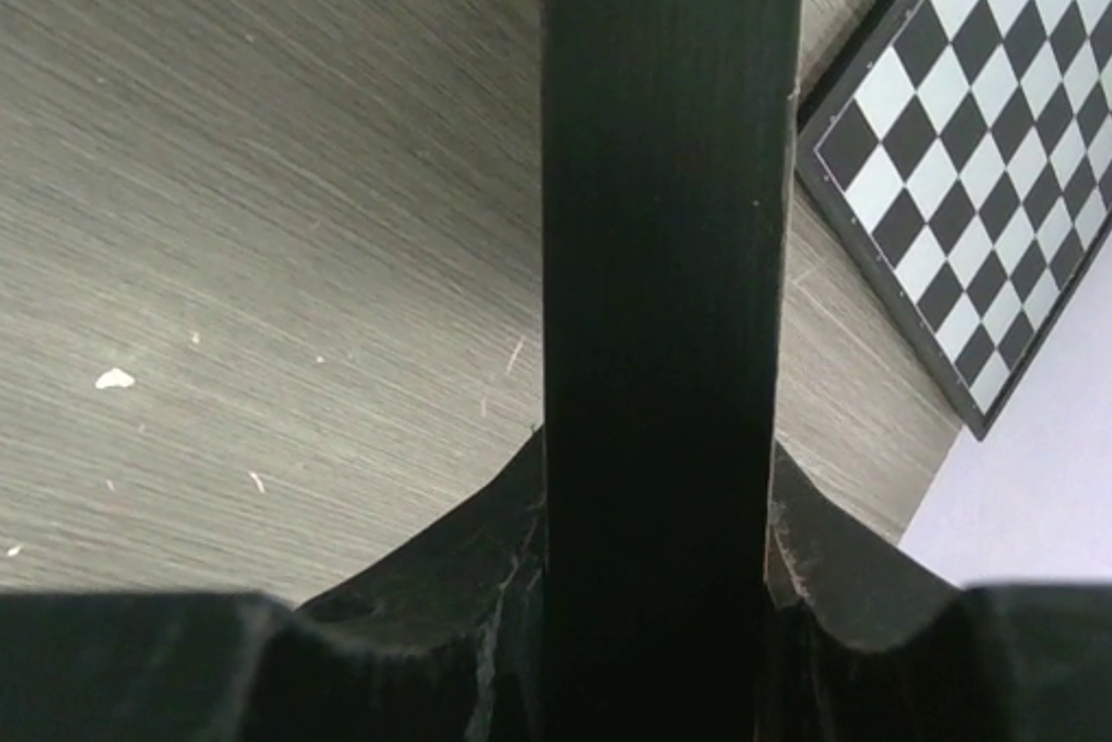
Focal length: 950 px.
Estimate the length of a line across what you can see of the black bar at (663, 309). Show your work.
Physical span ≈ 2.0 cm
Edges: (546, 309), (777, 309)
Span in pixels = 777 - 546 = 231 px
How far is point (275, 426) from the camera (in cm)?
34.8
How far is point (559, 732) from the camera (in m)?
0.094
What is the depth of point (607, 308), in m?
0.080
